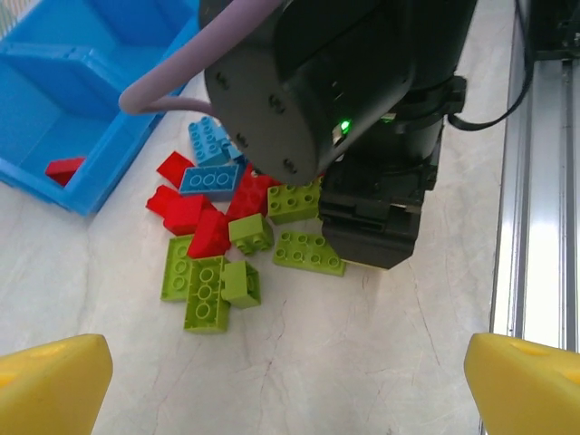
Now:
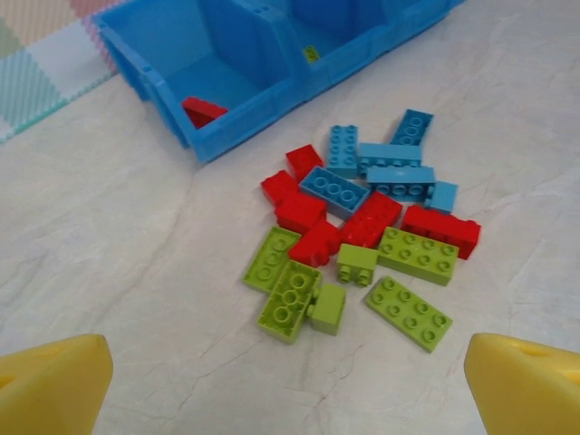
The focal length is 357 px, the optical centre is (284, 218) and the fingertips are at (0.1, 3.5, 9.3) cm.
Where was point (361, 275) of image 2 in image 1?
[255, 242]
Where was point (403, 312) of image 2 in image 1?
[306, 253]
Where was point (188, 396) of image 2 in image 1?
[155, 427]
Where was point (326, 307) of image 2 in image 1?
[234, 284]
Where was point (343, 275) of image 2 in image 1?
[243, 250]
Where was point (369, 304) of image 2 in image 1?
[276, 262]
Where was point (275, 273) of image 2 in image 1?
[187, 278]
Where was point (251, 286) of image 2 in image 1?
[173, 301]
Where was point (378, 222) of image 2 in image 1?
[258, 188]
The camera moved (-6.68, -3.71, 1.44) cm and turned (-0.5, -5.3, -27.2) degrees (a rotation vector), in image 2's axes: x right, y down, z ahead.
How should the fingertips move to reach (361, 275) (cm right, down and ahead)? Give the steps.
Same point in image 1: (255, 242)
Lens distortion: small
Without the rotation = (255, 242) rotated by (0.5, 5.3, 27.2) degrees = (280, 231)
Shift in x = 280 − 361 = -81 px
Pixels from centre = 280 − 284 = -4 px
Depth = (focal length × move right − pixels from centre × move ahead) ÷ shift = (357 × (-6.68) − (-4) × 1.44) ÷ (-81) = (-2384.76 − (-5.76)) ÷ (-81) = -2379 ÷ (-81) = 29.4 cm
Right of the camera = (x − centre x) × depth ÷ focal length = (361 − 284) × 29.4 ÷ 357 = 6.3 cm
Down from the camera = (y − centre y) × depth ÷ focal length = (275 − 218) × 29.4 ÷ 357 = 4.7 cm
From the fingertips = (right, down, depth) − fingertips = (6.3, 4.7, 29.4) − (0.1, 3.5, 9.3) = (6.2, 1.2, 20.1) cm
Would closing now pinch that exact spot? no
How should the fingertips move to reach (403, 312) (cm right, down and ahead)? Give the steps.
Same point in image 1: (306, 253)
Lens distortion: small
Without the rotation = (306, 253) rotated by (0.5, 5.3, 27.2) degrees = (320, 264)
Shift in x = 320 − 403 = -83 px
Pixels from centre = 320 − 284 = 36 px
Depth = (focal length × move right − pixels from centre × move ahead) ÷ shift = (357 × (-6.68) − 36 × 1.44) ÷ (-83) = (-2384.76 − 51.84) ÷ (-83) = -2436.6 ÷ (-83) = 29.4 cm
Right of the camera = (x − centre x) × depth ÷ focal length = (403 − 284) × 29.4 ÷ 357 = 9.8 cm
Down from the camera = (y − centre y) × depth ÷ focal length = (312 − 218) × 29.4 ÷ 357 = 7.7 cm
From the fingertips = (right, down, depth) − fingertips = (9.8, 7.7, 29.4) − (0.1, 3.5, 9.3) = (9.7, 4.2, 20.1) cm
Would closing now pinch that exact spot? no
